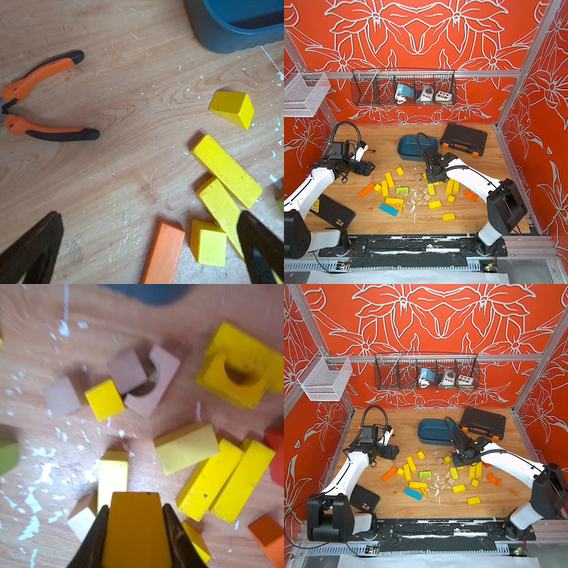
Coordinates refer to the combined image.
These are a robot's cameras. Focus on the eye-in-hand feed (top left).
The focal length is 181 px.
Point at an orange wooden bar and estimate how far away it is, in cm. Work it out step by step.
Position in the image: (163, 252)
Opposite edges: (150, 251), (179, 259)
Size in pixels = sqrt((179 - 150)^2 + (259 - 251)^2) = 30 px
True size ≈ 3.3 cm
Depth = focal length * true size / size in pixels = 181 * 3.3 / 30 = 19.9 cm
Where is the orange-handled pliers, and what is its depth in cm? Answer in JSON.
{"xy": [16, 124], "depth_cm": 20.6}
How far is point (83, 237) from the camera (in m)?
0.207
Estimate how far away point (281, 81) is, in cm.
25.9
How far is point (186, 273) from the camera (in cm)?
20.7
